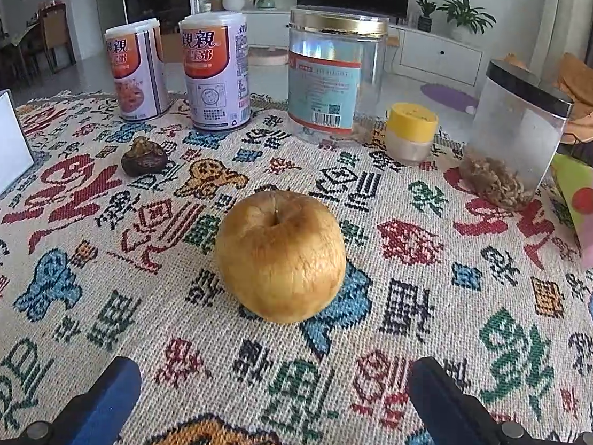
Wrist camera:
which one is more distant the yellow apple near (281, 257) or the patterned woven cloth near (374, 273)

the patterned woven cloth

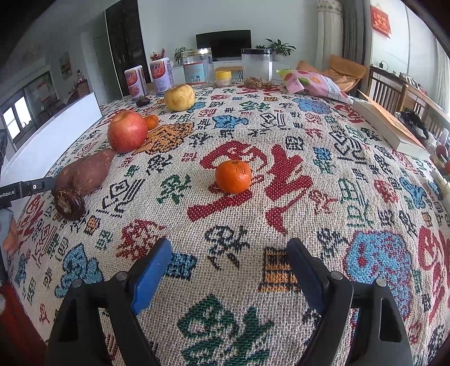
which one is more distant the mandarin near (233, 176) or the apple near (127, 134)

the apple

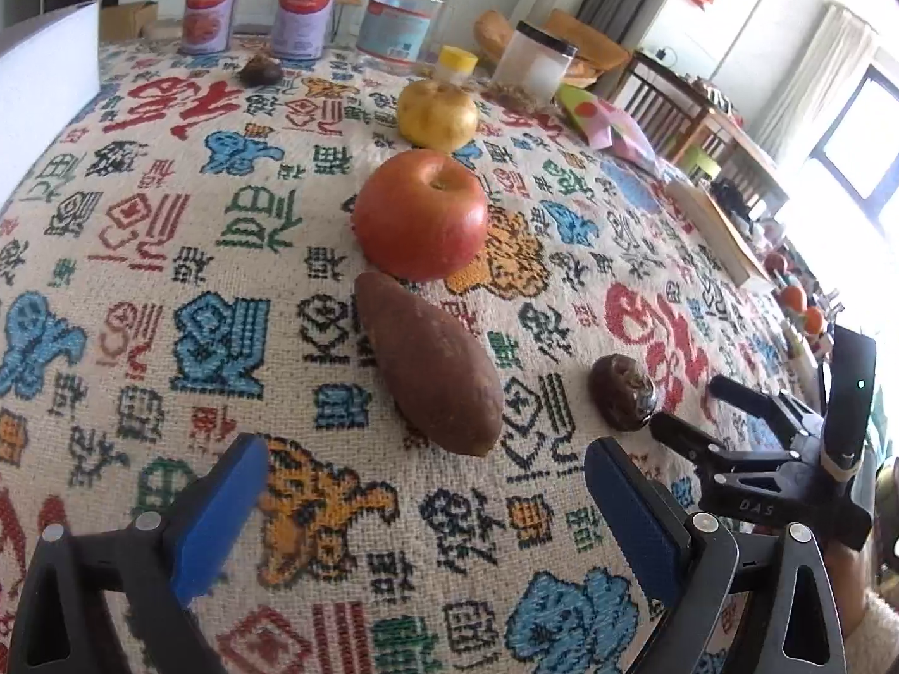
which one is more distant the red apple near (421, 215) or the brown sweet potato near (427, 372)

the red apple

